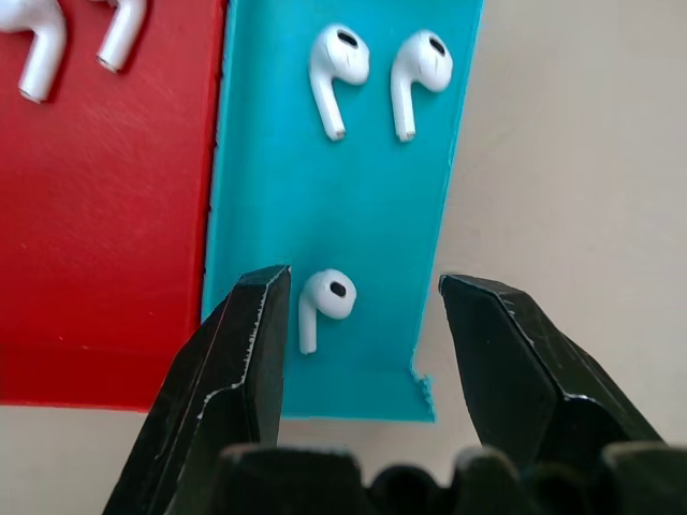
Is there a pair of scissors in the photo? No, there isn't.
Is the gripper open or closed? It is open.
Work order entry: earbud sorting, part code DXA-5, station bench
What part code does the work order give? DXA-5
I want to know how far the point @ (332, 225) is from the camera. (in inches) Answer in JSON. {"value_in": 5.6}
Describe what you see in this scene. A red tray and a teal tray sit side by side on a pale, beige surface, with white wireless earbuds lying in both. The two dark jaws of a gripper reach in from the bottom of the view, one on each side of the lower part of the teal tray.
